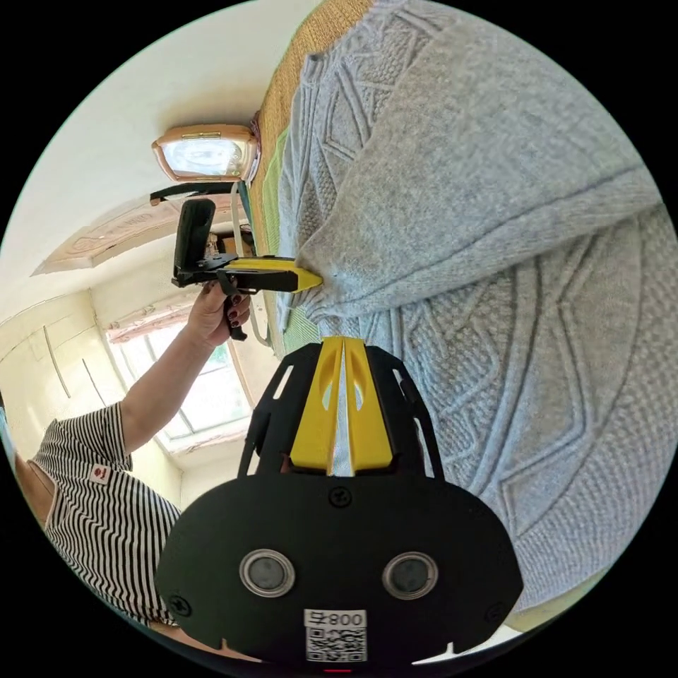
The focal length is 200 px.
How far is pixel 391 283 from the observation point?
0.463 ft

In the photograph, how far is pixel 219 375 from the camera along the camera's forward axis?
3084 mm

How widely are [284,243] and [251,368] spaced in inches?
125.72

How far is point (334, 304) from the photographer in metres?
0.215

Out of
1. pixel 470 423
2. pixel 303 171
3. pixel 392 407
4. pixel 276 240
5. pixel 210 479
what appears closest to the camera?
pixel 392 407

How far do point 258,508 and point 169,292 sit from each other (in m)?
3.335

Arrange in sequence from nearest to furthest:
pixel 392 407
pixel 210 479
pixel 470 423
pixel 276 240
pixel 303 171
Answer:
pixel 392 407
pixel 470 423
pixel 303 171
pixel 276 240
pixel 210 479

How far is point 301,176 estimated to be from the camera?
18.8 cm

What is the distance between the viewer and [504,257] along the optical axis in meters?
0.066

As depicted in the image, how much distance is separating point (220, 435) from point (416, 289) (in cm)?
443.7

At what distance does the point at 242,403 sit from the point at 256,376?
733mm

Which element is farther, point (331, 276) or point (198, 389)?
point (198, 389)

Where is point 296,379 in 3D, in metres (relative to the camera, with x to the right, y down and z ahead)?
(-0.020, 0.016, 0.087)

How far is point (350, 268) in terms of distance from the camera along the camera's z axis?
175 mm

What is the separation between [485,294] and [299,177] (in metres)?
0.274

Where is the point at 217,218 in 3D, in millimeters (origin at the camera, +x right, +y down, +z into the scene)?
(-1146, -1168, 1398)

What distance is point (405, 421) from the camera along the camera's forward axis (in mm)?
71

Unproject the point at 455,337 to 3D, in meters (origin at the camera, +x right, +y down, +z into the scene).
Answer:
(0.068, -0.004, 0.107)

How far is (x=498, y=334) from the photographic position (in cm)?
8.1

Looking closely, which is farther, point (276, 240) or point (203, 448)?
point (203, 448)

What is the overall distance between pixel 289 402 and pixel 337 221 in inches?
6.68

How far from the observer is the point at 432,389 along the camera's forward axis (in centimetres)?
13.3

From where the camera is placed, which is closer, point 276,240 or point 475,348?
point 475,348
